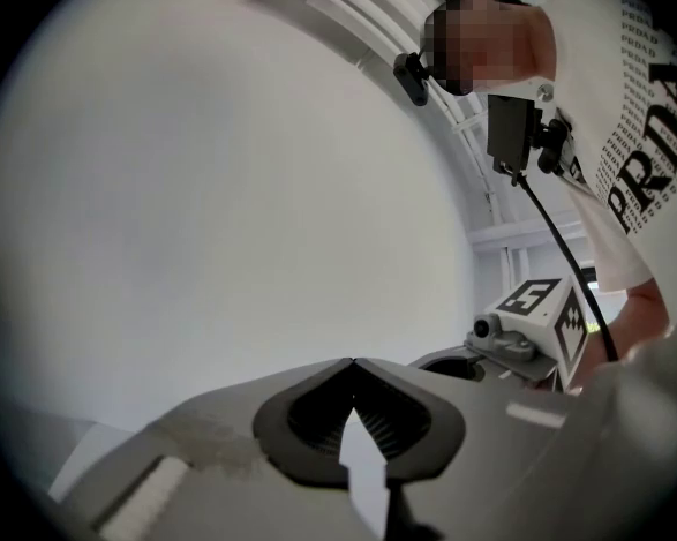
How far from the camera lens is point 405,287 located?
0.737 metres

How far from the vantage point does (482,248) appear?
4.920 ft

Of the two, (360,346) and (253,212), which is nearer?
(253,212)

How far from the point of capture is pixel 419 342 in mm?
785

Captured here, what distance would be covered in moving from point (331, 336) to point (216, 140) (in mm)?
633

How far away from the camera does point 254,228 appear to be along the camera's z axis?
0.397 m

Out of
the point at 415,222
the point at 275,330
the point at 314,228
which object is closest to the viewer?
the point at 275,330

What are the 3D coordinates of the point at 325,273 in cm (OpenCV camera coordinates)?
(-3.7, 1.0, 50.7)

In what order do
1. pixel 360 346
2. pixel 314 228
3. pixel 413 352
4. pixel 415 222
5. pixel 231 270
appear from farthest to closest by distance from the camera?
pixel 415 222
pixel 413 352
pixel 360 346
pixel 314 228
pixel 231 270

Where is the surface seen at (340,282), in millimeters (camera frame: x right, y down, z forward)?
(7, 36, 536)

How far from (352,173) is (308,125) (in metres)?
0.239

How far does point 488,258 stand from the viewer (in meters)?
1.607

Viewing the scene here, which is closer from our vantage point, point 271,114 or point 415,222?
point 271,114

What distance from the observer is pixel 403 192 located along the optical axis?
0.805 m

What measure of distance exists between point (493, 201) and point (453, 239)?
3.555ft

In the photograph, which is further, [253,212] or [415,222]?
[415,222]

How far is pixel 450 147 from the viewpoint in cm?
161.9

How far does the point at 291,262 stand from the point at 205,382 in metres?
0.355

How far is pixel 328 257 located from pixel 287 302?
17.6 centimetres

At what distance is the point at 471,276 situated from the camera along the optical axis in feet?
4.651

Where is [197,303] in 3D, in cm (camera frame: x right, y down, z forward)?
(-30.0, 7.2, 31.4)

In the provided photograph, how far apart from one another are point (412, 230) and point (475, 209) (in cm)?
167.1

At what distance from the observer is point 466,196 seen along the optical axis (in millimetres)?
1690
